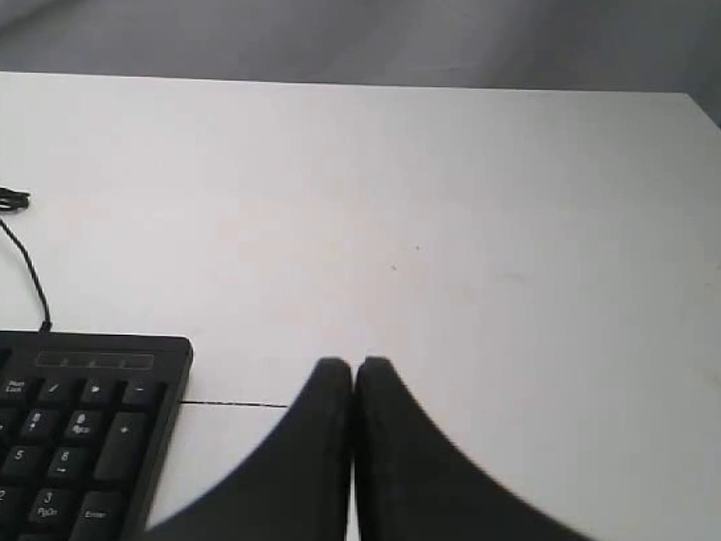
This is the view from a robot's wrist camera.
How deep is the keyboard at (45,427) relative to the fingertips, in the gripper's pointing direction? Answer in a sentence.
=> The forward offset of the keyboard at (45,427) from the gripper's fingertips along the approach axis is 14.3 cm.
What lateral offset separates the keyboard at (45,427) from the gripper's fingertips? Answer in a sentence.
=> To line the gripper up with the keyboard at (45,427), it needs to move 12.9 cm left.
